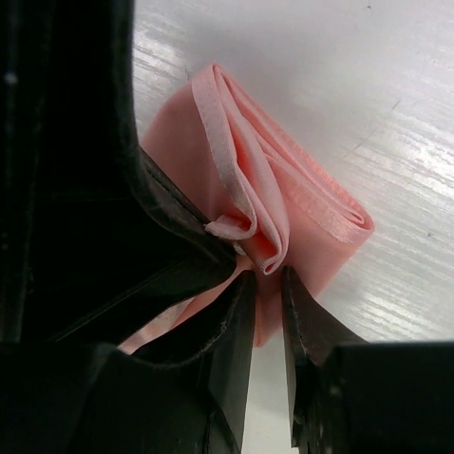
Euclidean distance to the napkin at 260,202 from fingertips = 0.040m
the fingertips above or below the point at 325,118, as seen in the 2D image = below
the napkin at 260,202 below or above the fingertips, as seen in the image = above
